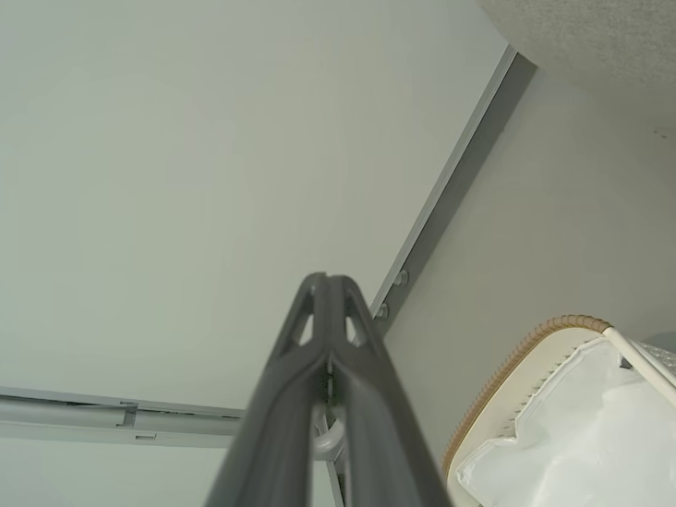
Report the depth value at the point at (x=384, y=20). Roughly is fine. About 0.66 meters.
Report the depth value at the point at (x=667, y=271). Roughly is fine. About 0.51 meters.
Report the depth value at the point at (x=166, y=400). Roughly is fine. About 0.99 meters.
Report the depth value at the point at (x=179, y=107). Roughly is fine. About 0.67 meters.
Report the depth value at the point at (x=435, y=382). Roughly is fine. About 0.84 meters.
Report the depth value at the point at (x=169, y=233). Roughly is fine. About 0.77 meters.
